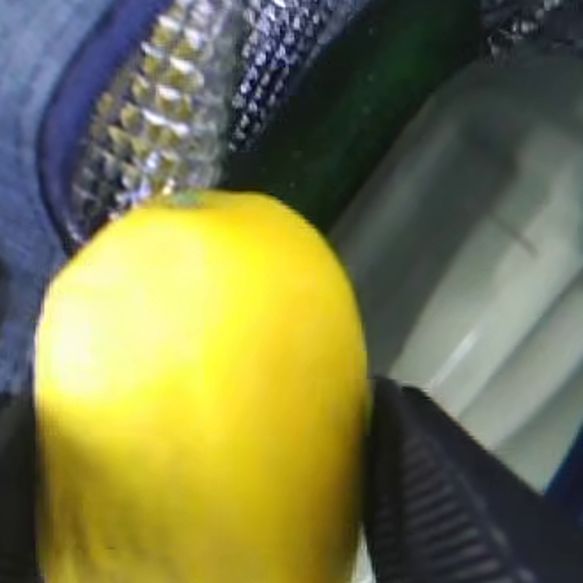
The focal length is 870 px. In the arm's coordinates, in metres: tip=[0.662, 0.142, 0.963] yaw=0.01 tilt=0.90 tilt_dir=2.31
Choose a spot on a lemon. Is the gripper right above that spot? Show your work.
Lemon: pixel (201, 443)
Spot straight below the gripper: (199, 444)
Error right in the image: about 0.013 m
Error up in the image: about 0.001 m
Image right, in the arm's axes = (cos(yaw), sin(yaw)) = (cos(0.01), sin(0.01)) = (1.000, 0.010)
Image up, in the arm's axes = (-sin(yaw), cos(yaw)) = (-0.010, 1.000)
Move = error right * image right + error up * image up = 0.013 * (1.000, 0.010) + 0.001 * (-0.010, 1.000) = (0.013, 0.001) m
Goal = tip + move = (0.662, 0.142) + (0.013, 0.001) = (0.675, 0.143) m
Distance to move = sqrt(0.013^2 + 0.001^2) = 0.013 m
Lined up (within 0.02 m)? 0.013 < 0.02, so yes
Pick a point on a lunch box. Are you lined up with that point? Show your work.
Lunch box: pixel (505, 296)
Spot straight below the gripper: (199, 444)
Error right in the image: about 0.020 m
Error up in the image: about 0.027 m
Image right, in the arm's axes = (cos(yaw), sin(yaw)) = (cos(0.01), sin(0.01)) = (1.000, 0.010)
Image up, in the arm's axes = (-sin(yaw), cos(yaw)) = (-0.010, 1.000)
Move = error right * image right + error up * image up = 0.020 * (1.000, 0.010) + 0.027 * (-0.010, 1.000) = (0.020, 0.027) m
Goal = tip + move = (0.662, 0.142) + (0.020, 0.027) = (0.682, 0.169) m
Distance to move = sqrt(0.020^2 + 0.027^2) = 0.034 m
Lined up (within 0.02 m)? 0.034 >= 0.02, so no
